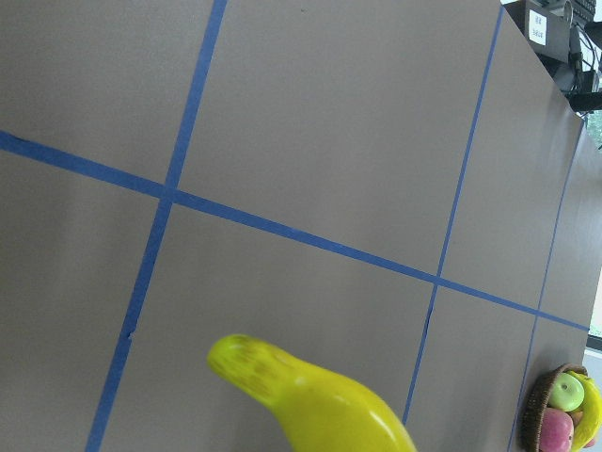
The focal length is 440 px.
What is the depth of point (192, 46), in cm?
31.3
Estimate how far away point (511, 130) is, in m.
0.674
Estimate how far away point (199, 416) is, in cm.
35.3
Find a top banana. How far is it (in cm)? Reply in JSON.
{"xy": [326, 413], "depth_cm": 11.6}
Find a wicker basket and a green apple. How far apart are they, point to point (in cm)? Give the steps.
Wicker basket: at (538, 399), depth ≈ 83.6 cm
Green apple: at (567, 395), depth ≈ 85.0 cm
Offset in the image plane ≈ 6.6 cm
Depth offset = 85.0 - 83.6 = 1.4 cm
Distance = sqrt(offset in the image plane^2 + depth offset^2) = sqrt(6.6^2 + 1.4^2) = 6.7 cm
